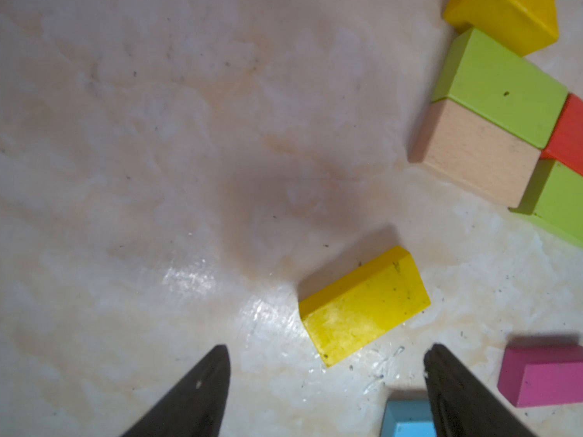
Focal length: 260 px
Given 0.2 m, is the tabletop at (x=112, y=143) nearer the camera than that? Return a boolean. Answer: True
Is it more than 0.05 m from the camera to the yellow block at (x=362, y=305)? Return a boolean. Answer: True
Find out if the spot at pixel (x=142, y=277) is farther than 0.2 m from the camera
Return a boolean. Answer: False
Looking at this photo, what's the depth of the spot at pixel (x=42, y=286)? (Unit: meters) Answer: 0.13
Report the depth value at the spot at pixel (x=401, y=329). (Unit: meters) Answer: 0.14
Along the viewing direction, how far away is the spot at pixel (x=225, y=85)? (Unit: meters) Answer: 0.12
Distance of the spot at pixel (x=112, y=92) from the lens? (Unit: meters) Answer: 0.12
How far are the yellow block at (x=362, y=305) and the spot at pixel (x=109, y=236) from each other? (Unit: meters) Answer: 0.12
